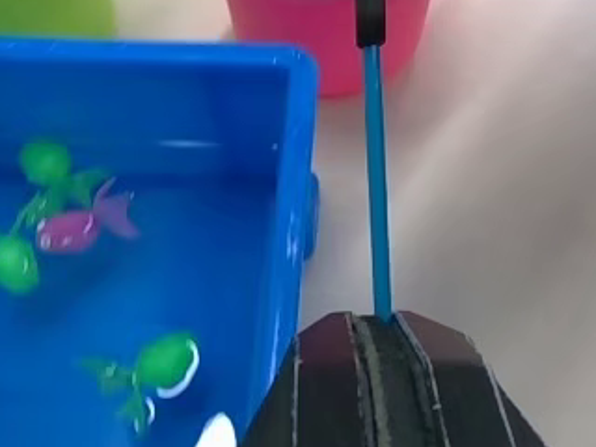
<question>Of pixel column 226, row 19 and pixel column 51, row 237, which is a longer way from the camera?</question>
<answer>pixel column 226, row 19</answer>
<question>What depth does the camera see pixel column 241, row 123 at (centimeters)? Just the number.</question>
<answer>27.4</answer>
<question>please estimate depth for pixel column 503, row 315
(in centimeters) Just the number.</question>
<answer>29.2</answer>
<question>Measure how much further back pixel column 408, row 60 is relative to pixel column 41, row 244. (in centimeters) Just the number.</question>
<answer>6.5</answer>
